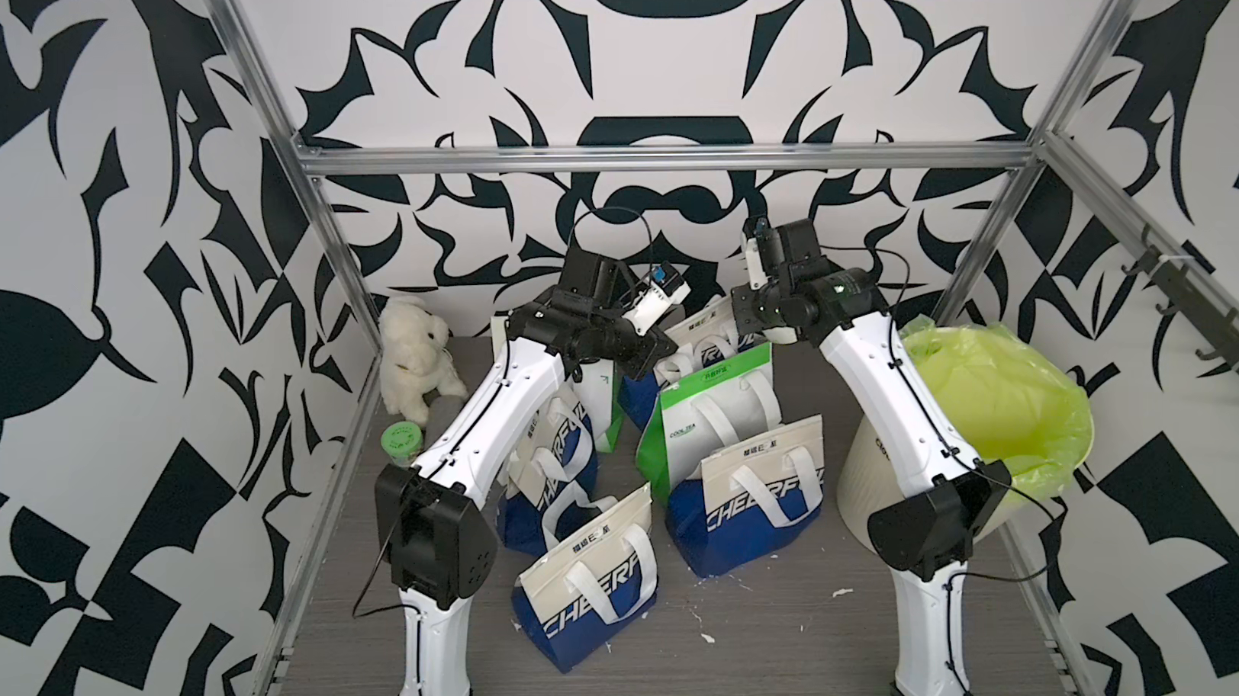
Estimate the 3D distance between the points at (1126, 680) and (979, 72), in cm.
89.5
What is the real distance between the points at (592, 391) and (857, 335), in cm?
47.1
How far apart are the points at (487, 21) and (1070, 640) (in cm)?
126.5
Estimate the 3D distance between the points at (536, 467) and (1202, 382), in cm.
82.3
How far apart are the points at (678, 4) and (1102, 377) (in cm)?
80.2
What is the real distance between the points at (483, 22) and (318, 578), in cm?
88.2
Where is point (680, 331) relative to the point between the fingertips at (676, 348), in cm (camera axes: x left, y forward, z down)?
-0.4, -1.8, -2.2
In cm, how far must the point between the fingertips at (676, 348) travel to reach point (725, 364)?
7.6
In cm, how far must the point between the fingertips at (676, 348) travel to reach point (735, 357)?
9.0
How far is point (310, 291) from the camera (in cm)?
104.2
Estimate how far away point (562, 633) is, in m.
0.704
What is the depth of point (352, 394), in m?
1.188
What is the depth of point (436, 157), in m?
0.966
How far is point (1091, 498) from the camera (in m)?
0.850
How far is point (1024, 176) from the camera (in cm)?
97.4
